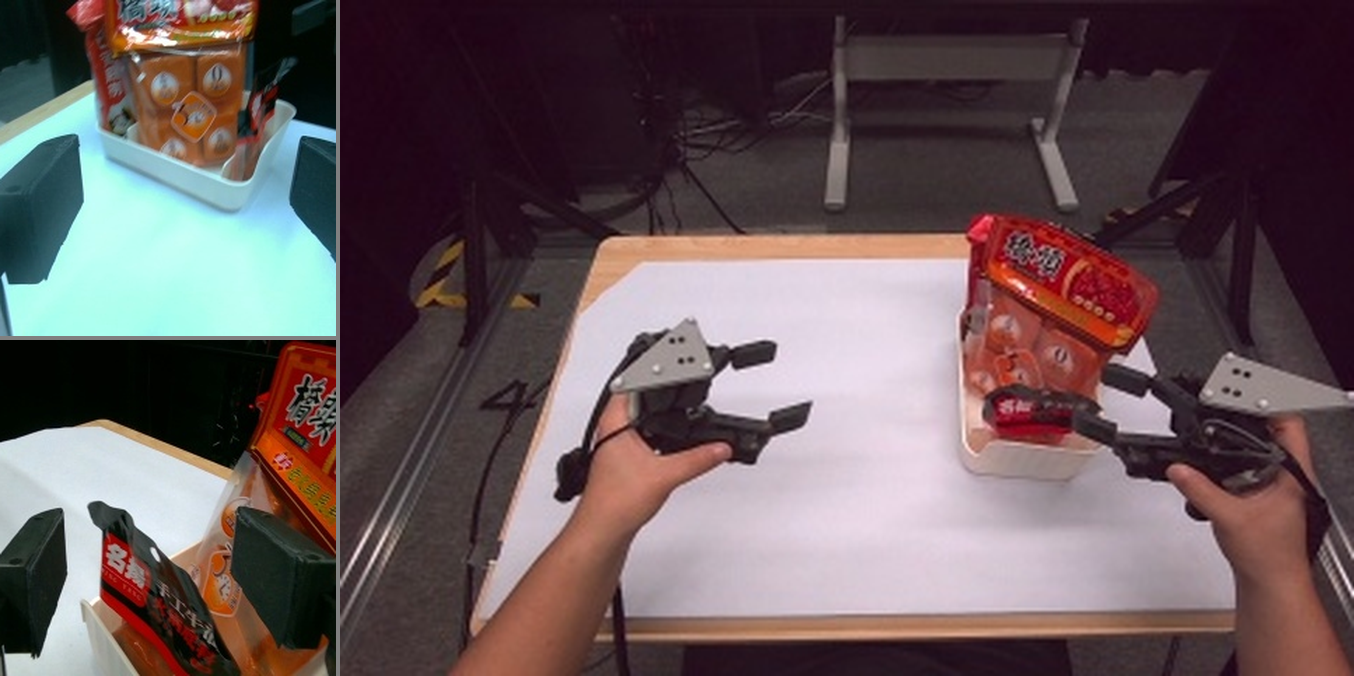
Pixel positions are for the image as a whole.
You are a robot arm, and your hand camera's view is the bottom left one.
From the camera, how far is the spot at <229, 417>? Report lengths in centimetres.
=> 193.7 centimetres
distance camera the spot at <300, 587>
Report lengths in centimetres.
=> 7.3 centimetres
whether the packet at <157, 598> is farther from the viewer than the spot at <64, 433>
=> No
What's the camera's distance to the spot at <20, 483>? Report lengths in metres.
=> 0.476 metres
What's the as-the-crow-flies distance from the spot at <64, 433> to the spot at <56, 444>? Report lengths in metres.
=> 0.065 metres
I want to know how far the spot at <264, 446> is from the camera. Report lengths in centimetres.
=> 25.4 centimetres
